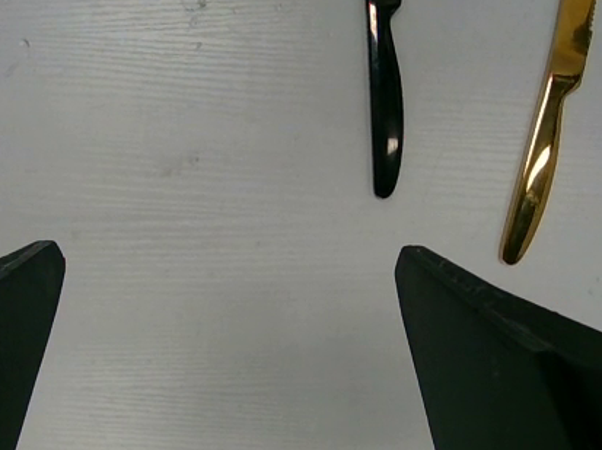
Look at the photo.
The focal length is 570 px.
How far does the surface at column 331, row 99 lie from the point of view of this shot, in centimetres? Round it.
Roughly 30 centimetres from the viewpoint.

Estimate the distance from the camera to the surface at column 83, row 407. Measure in centimetres. Round it.
I'd estimate 31 centimetres.

Straight-line distance, the surface at column 331, row 99 to the surface at column 410, row 56, in centimetres? Round it.
Estimated: 5 centimetres.

In this picture, how far from the camera is the surface at column 95, row 271, in centimetres? Round it.
30 centimetres from the camera.

Work out which of the surface at column 410, row 56 and the surface at column 535, row 382 is closer to the camera.
That's the surface at column 535, row 382.

How far is the surface at column 503, row 257 from me, looking through this camera, in centimetres? Round it.
I'd estimate 32 centimetres.

How far back from the lens is the surface at column 391, row 361, in centimetres? Round it.
Roughly 32 centimetres from the viewpoint.

